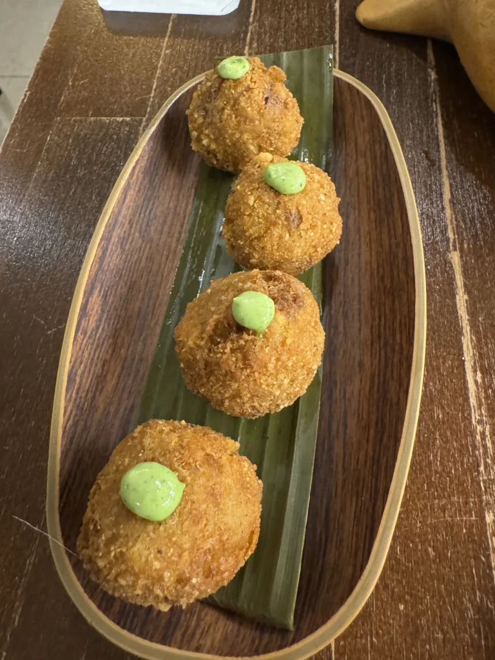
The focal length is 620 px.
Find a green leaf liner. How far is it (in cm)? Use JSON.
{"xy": [263, 434], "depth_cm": 19.7}
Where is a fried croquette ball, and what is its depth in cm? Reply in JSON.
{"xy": [182, 534], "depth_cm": 15.8}
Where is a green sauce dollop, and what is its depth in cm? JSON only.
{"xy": [151, 490], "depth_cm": 15.6}
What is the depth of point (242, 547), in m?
0.167
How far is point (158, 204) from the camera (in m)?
0.239
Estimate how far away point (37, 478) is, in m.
0.210
